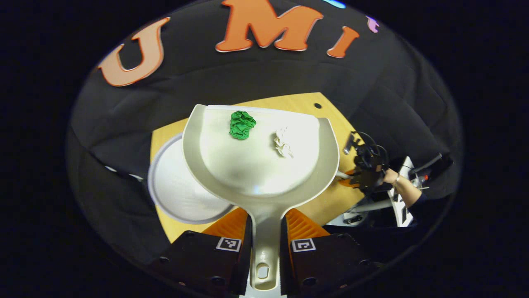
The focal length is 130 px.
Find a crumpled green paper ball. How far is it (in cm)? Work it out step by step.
Location: (242, 124)
Edge pixels: (230, 119), (250, 131)
Size in pixels = √((250 − 230)² + (131 − 119)²) = 23 px
Real size ≈ 3.1 cm
Distance = focal length × real size ÷ size in pixels = 130 × 3.1 ÷ 23 = 17.5 cm
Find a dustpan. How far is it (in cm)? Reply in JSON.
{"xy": [260, 166], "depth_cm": 15.8}
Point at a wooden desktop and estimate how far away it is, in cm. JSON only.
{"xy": [326, 198], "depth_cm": 47.7}
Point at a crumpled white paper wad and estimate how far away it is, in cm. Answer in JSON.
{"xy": [283, 142], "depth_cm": 16.8}
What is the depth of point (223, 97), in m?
0.485
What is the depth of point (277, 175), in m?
0.156
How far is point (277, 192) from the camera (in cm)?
14.7
